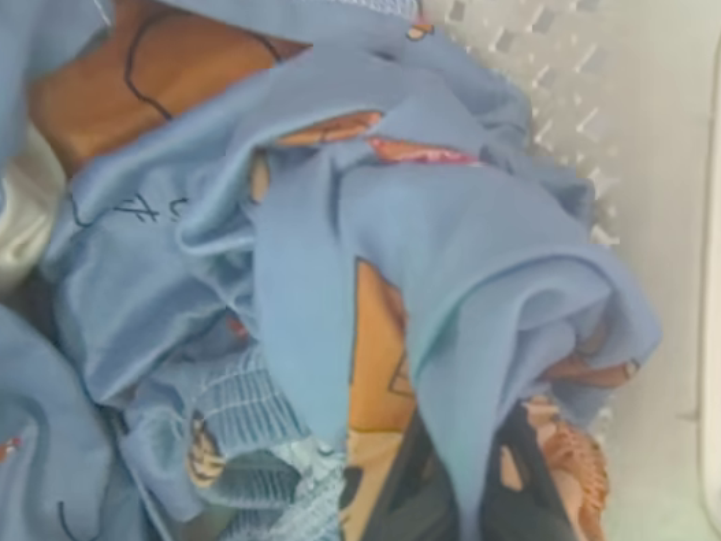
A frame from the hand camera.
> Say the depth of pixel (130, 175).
Approx. 148 millimeters
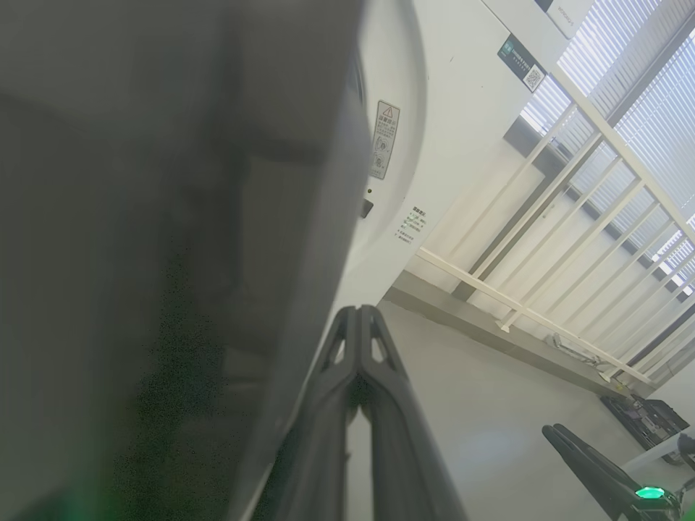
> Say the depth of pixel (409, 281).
Approx. 1568 millimeters
